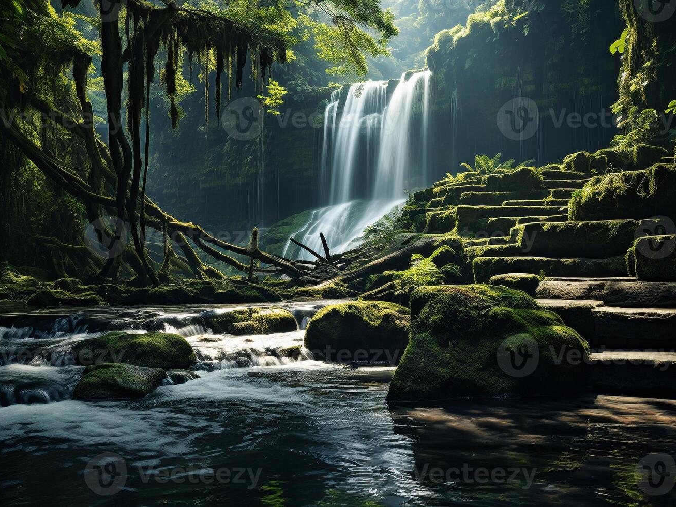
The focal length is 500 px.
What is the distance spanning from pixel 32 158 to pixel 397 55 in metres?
60.2

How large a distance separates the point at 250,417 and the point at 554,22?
28.2m

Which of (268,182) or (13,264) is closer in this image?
(13,264)

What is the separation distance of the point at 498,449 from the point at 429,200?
16458mm

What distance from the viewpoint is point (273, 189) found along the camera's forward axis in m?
38.6

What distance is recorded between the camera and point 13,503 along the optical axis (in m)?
3.13

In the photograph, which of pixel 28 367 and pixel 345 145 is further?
pixel 345 145

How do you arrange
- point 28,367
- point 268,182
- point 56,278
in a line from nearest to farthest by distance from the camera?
point 28,367
point 56,278
point 268,182

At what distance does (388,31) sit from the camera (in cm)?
1212

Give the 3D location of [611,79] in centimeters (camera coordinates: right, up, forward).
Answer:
(1367, 870, 2498)

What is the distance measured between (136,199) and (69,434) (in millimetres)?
7267

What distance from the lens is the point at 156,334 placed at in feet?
24.6

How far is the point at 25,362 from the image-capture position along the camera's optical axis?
748 cm

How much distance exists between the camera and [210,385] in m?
6.48

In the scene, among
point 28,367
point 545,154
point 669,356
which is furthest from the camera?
point 545,154

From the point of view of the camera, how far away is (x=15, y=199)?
14.2 metres

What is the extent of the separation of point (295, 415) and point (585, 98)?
1051 inches

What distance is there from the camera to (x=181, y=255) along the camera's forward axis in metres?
24.3

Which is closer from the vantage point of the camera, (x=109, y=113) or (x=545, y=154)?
(x=109, y=113)

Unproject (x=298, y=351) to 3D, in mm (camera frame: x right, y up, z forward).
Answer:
(-647, -1618, 8279)

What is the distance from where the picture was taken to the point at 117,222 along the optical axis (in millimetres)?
13668

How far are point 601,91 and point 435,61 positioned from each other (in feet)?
32.3

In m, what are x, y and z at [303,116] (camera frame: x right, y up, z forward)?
(-2.42, 9.74, 35.62)
